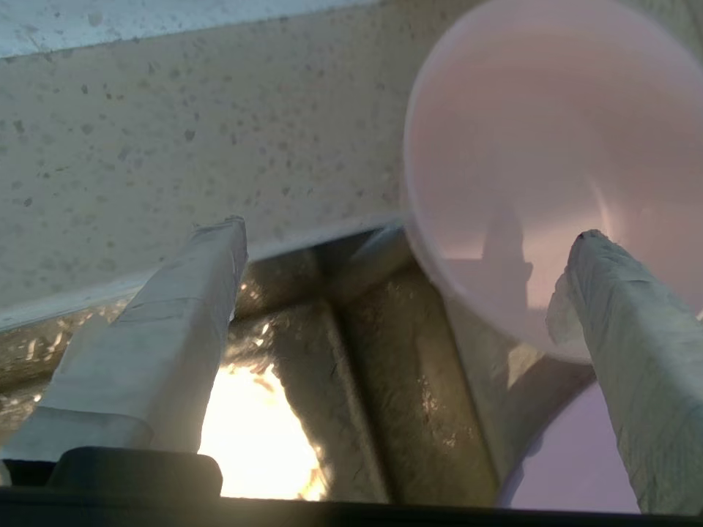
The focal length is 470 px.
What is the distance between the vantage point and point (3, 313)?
0.169 meters

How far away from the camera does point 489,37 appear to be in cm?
16.5

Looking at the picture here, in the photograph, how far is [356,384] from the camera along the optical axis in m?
0.411

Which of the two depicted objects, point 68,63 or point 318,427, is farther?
point 318,427

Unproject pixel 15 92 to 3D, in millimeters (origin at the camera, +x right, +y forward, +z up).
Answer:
(-122, 172, 62)

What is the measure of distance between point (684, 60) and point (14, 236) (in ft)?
0.825

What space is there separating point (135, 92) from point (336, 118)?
79 millimetres

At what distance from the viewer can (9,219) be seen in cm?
17.3

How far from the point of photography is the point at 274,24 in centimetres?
19.2

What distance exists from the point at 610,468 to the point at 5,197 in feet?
0.832

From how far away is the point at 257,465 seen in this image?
39.3cm

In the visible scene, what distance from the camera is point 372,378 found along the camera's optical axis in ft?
1.270

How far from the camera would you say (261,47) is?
0.193 meters

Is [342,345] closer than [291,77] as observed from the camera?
No

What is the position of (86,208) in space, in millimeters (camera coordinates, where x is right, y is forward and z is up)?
(-100, 179, 21)

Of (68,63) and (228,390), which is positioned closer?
(68,63)

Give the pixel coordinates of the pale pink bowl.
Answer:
(574, 169)

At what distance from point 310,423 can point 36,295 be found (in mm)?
277
